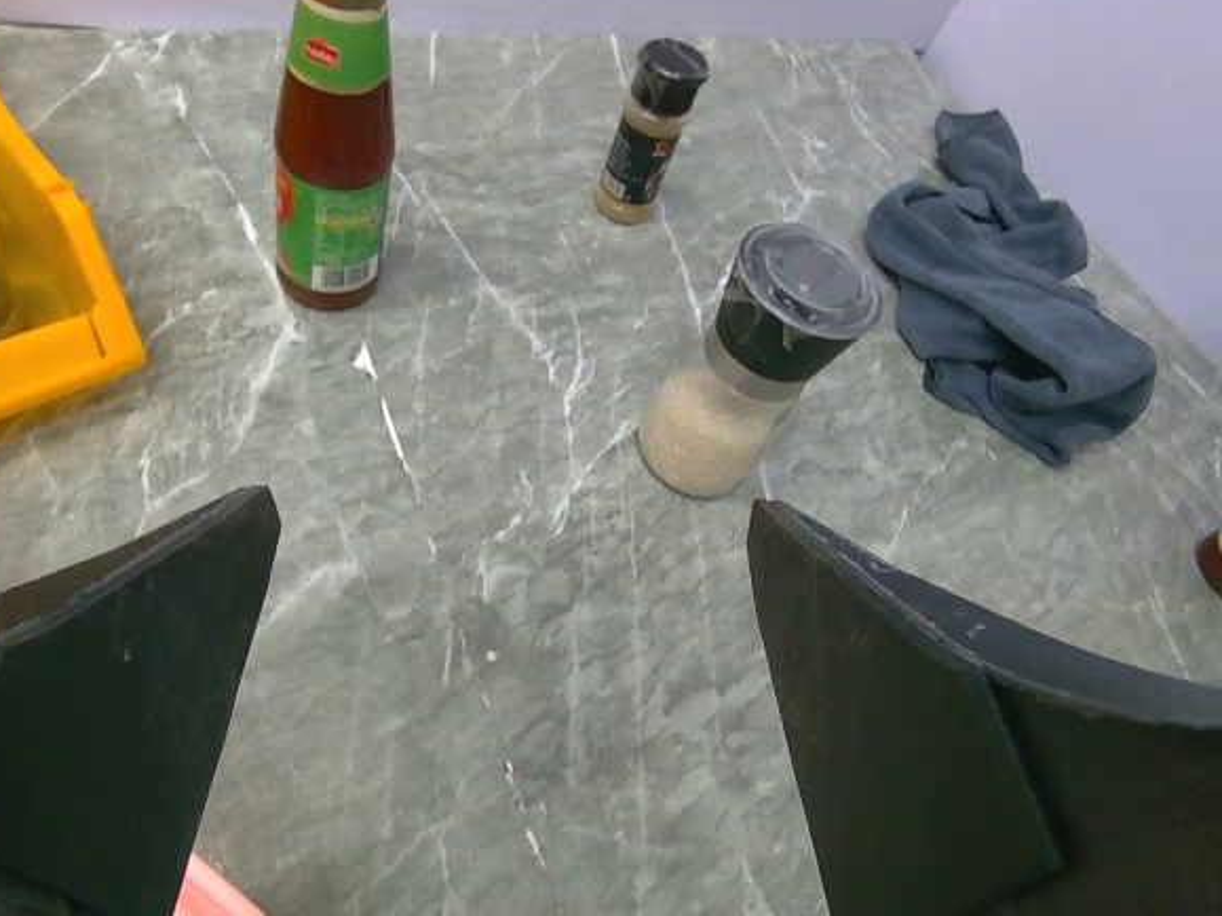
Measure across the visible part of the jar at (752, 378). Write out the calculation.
Physical size ~ 13.6 cm
Edge pixels: (687, 494), (830, 243)
Apparent size = sqrt((830 - 687)**2 + (494 - 243)**2) = 289 px
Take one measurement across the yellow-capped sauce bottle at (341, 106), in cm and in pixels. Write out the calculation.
Physical size ~ 4.6 cm
Edge pixels: (279, 106), (391, 106)
Apparent size = 391 - 279 = 112 px
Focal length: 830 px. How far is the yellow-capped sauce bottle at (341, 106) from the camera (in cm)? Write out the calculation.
Distance from the camera = focal length * physical size / apparent size = 830 * 4.6 / 112 = 34.1 cm
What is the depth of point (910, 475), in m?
0.460
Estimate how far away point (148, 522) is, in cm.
34.0
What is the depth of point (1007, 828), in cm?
6.6
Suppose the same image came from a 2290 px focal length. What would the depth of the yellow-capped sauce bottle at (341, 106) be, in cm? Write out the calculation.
Distance from the camera = focal length * physical size / apparent size = 2290 * 4.6 / 112 = 94.1 cm
